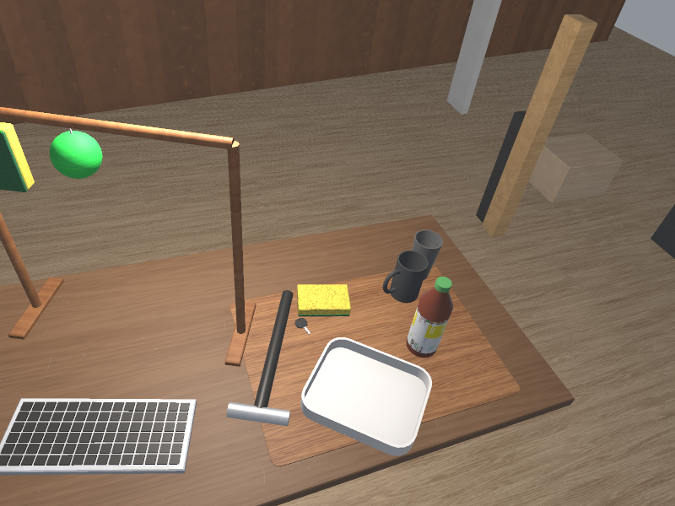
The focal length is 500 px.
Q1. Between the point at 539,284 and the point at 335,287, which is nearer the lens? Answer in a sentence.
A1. Between the point at 335,287 and the point at 539,284, the one more in the foreground is the point at 335,287.

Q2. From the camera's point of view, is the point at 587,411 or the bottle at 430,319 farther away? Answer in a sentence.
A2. Of the pair the bottle at 430,319 and the point at 587,411, the one farther out is the point at 587,411.

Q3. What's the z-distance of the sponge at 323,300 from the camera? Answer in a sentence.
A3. From the viewpoint of this photo, the sponge at 323,300 is 109.0 cm away.

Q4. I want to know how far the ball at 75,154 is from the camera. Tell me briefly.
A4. The scene depth at the ball at 75,154 is 72.9 cm.

